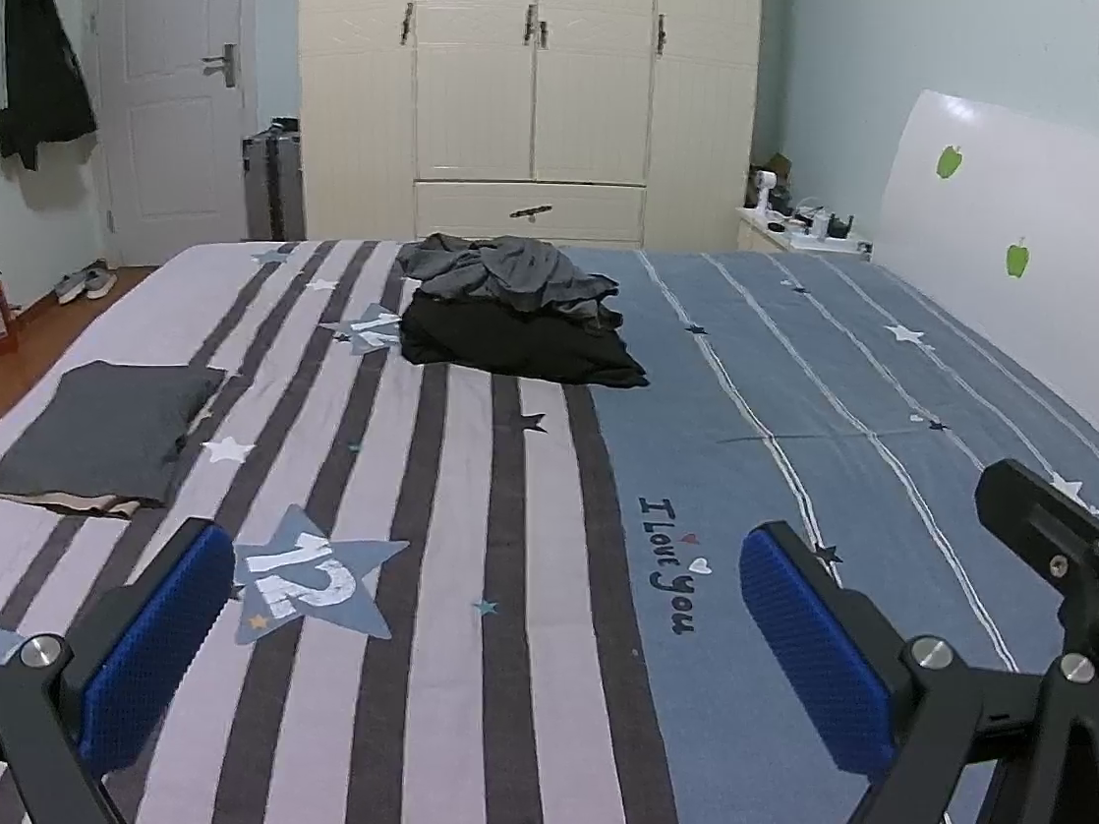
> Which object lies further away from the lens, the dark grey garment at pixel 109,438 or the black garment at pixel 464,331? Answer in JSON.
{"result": "black garment"}
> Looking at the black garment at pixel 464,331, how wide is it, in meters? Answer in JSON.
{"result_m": 0.095}
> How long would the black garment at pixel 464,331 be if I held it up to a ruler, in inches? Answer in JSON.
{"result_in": 14.3}
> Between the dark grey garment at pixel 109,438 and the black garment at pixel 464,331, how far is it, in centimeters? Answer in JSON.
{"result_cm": 53.9}
